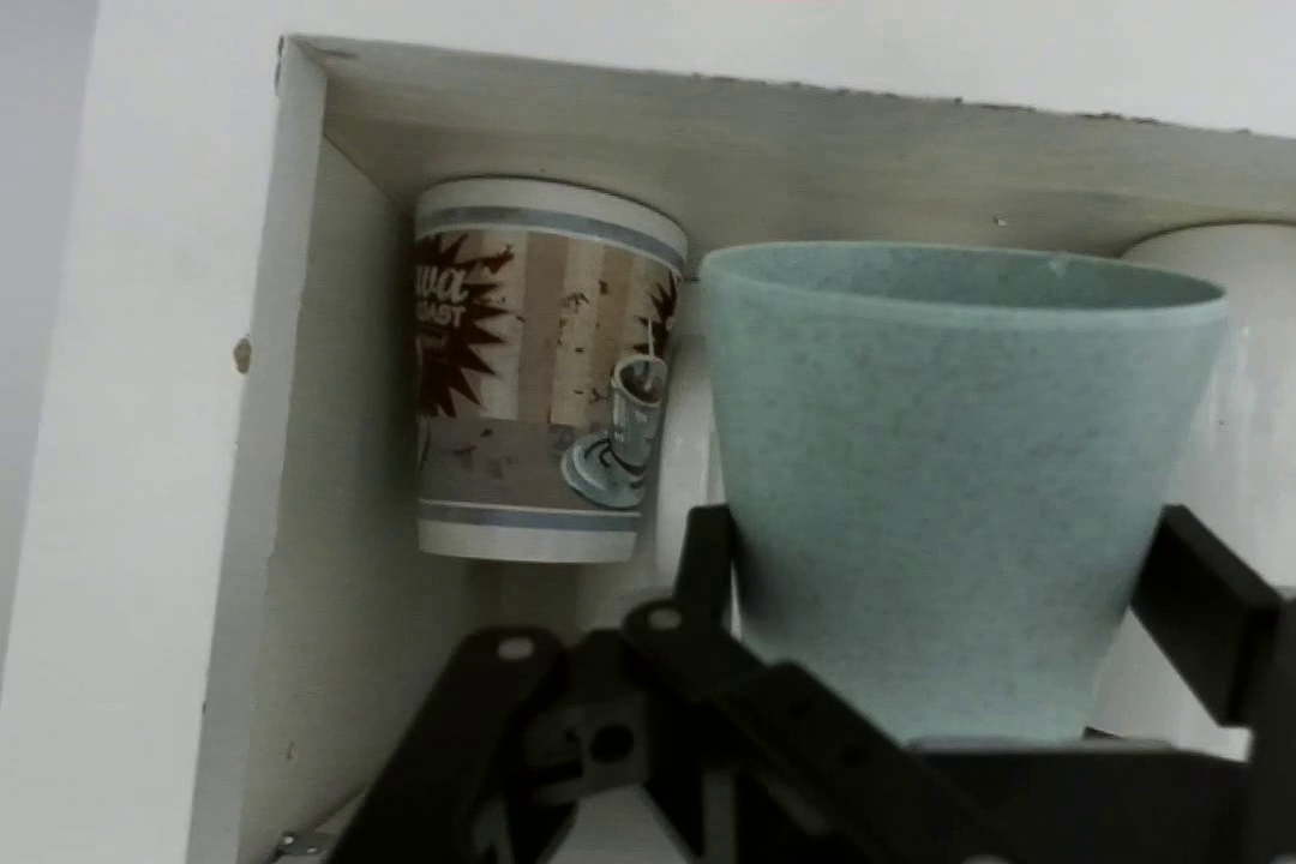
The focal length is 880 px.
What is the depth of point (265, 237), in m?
0.192
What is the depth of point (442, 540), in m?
0.267
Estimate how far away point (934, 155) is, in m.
0.226
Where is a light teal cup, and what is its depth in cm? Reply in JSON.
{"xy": [963, 385], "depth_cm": 11.5}
